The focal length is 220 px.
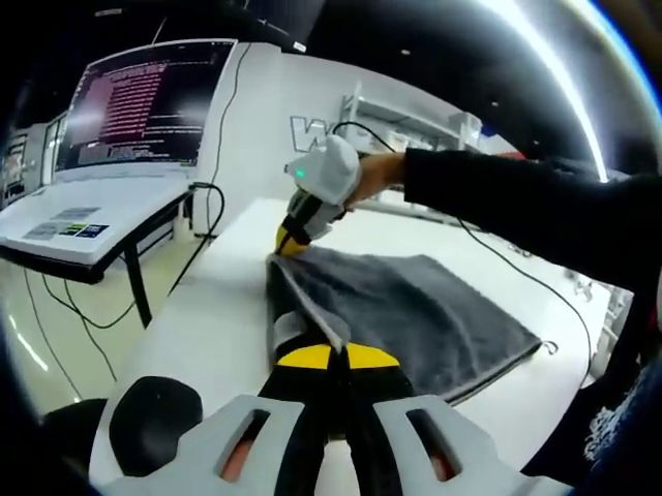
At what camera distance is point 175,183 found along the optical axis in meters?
0.198

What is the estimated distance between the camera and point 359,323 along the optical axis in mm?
217

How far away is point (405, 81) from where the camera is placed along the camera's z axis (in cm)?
236.2

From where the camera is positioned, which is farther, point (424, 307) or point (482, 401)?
point (424, 307)

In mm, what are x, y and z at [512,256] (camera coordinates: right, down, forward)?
(876, 48, 822)

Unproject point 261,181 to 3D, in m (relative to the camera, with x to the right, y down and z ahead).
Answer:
(-0.900, -0.801, 2.485)

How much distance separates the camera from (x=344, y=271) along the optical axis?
340 mm

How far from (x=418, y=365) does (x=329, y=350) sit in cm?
12.2

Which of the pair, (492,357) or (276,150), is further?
(276,150)

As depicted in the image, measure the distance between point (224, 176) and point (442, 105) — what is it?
334.8 centimetres

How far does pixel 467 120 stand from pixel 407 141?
1.165 m

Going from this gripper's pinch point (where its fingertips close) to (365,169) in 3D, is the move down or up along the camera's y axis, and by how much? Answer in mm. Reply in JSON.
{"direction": "up", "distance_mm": 160}

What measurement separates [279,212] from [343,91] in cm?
247.3

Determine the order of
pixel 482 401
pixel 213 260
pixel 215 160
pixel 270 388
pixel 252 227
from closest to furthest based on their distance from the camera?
pixel 270 388, pixel 482 401, pixel 213 260, pixel 252 227, pixel 215 160

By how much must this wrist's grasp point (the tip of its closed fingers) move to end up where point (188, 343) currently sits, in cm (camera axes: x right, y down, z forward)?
(-13.0, 3.7, 2.7)

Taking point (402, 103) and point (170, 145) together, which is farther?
point (402, 103)

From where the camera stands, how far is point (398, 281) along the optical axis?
33.1 centimetres

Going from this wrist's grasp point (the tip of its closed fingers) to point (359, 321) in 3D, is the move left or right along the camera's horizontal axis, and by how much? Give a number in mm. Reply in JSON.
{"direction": "right", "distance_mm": 28}

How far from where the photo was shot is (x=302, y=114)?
2.327 metres

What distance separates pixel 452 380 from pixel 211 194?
2.816 metres

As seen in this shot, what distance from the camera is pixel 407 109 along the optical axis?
8.436ft

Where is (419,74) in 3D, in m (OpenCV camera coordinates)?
(1.145, -2.341, 2.129)

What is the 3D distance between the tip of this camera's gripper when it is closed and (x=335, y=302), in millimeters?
133

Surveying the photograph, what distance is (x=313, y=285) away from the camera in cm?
28.6

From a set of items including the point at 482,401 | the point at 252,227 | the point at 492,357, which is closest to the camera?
the point at 482,401

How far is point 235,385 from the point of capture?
0.128 m

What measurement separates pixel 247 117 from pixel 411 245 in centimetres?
252.3
